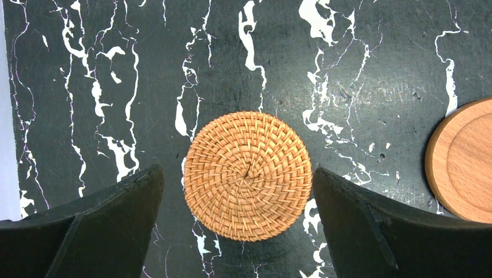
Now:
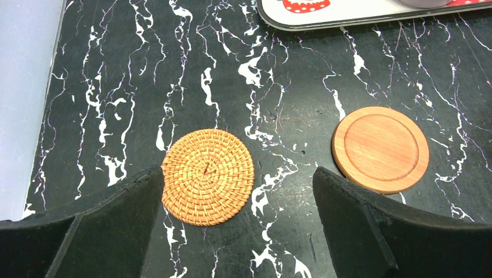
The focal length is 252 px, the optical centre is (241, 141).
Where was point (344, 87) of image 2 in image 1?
[468, 56]
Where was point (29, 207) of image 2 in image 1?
[25, 195]
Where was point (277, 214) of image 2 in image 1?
hidden
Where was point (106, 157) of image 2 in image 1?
[109, 139]
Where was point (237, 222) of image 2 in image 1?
[284, 238]
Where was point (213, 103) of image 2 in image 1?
[257, 67]
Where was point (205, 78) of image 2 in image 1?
[245, 21]
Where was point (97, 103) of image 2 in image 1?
[83, 53]
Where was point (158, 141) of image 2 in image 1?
[177, 121]
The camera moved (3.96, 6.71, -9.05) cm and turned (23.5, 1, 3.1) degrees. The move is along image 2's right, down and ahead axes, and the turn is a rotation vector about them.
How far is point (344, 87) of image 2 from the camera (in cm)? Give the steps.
Match in image 1: (468, 56)
Lens distortion: small
With the camera's turn undone = (468, 56) rotated by (-23.5, -1, -3.1) degrees = (446, 152)
Shift in x = 446 - 344 = 102 px
Pixels from centre = 446 - 241 = 205 px
Depth = (focal length * move right - pixels from centre * move ahead) / shift = (252 * 3.96 - 205 * (-9.05)) / 102 = (997.92 - (-1855.25)) / 102 = 2853.17 / 102 = 28.0 cm
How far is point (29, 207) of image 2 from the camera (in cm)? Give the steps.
Match in image 1: (25, 195)
Lens distortion: small
With the camera's turn undone = (25, 195) rotated by (-23.5, -1, -3.1) degrees = (-24, 340)
Shift in y = 340 - 207 = 133 px
Pixels from centre = 340 - 141 = 199 px
Depth = (focal length * move down - pixels from centre * move ahead) / shift = (252 * 6.71 - 199 * (-9.05)) / 133 = (1690.92 - (-1800.95)) / 133 = 3491.87 / 133 = 26.3 cm
